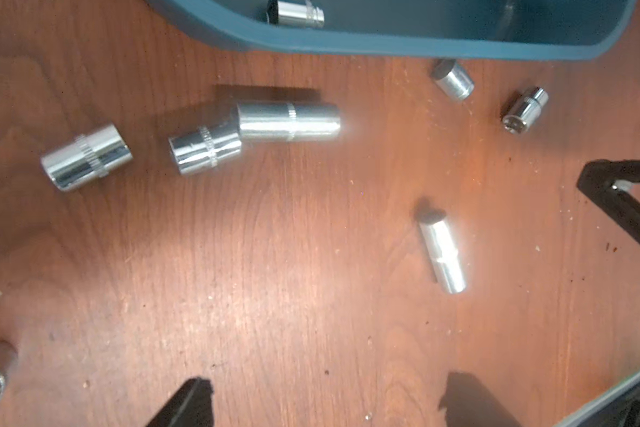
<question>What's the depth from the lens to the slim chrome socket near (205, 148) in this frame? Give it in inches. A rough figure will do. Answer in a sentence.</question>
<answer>The slim chrome socket near (205, 148) has a depth from the camera of 6 inches.</answer>
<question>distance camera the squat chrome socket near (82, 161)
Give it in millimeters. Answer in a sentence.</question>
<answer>The estimated depth of the squat chrome socket near (82, 161) from the camera is 124 millimeters.</answer>
